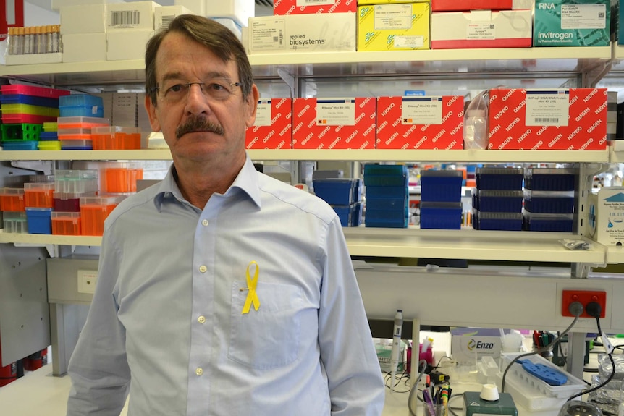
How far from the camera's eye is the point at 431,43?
59.2 inches

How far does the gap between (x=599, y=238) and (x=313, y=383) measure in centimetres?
107

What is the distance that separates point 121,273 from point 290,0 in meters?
1.05

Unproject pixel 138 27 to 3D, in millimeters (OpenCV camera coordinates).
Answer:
(-605, -629, 1696)

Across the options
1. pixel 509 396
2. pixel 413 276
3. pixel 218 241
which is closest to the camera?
pixel 218 241

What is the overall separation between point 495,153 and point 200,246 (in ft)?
3.13

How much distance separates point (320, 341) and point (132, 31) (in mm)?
1268

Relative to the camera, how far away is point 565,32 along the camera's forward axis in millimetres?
1439

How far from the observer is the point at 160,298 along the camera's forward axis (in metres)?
1.00

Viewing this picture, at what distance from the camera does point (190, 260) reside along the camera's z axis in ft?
3.27

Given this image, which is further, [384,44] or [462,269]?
[462,269]

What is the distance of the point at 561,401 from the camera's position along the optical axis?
156 centimetres

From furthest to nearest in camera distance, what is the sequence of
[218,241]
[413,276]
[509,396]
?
[413,276] > [509,396] > [218,241]

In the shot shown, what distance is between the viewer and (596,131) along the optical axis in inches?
57.2

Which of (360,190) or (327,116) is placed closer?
(327,116)

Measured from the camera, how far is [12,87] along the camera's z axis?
5.87ft

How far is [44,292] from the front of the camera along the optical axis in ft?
6.79

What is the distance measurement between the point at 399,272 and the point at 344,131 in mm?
574

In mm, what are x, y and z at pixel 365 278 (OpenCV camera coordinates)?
(200, 263, 1803)

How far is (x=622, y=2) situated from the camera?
1406 mm

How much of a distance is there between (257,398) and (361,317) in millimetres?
279

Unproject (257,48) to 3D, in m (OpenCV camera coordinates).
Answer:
(-0.18, -0.53, 1.61)

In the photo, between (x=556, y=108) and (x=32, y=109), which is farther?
(x=32, y=109)
